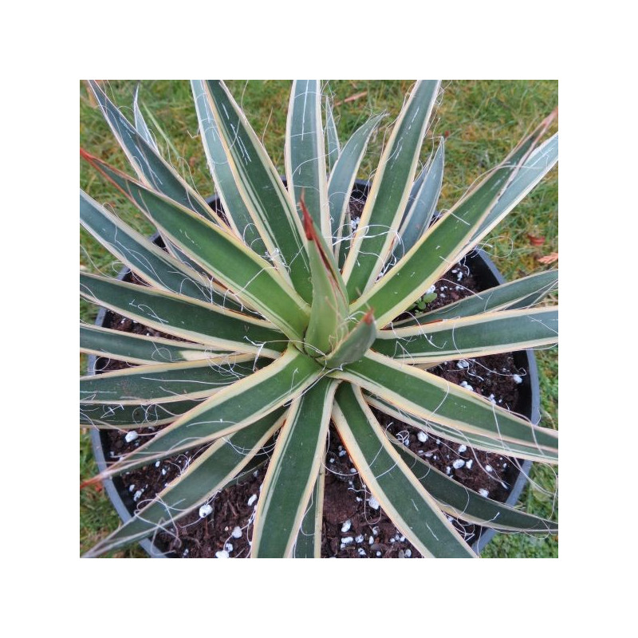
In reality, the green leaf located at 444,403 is 2.1 centimetres wide.
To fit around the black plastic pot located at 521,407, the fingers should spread 29.4 centimetres.
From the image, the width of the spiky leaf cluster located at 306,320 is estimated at 32.1 centimetres.
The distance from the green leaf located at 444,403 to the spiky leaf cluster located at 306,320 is 8.6 centimetres.
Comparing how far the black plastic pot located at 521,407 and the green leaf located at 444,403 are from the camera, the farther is the black plastic pot.
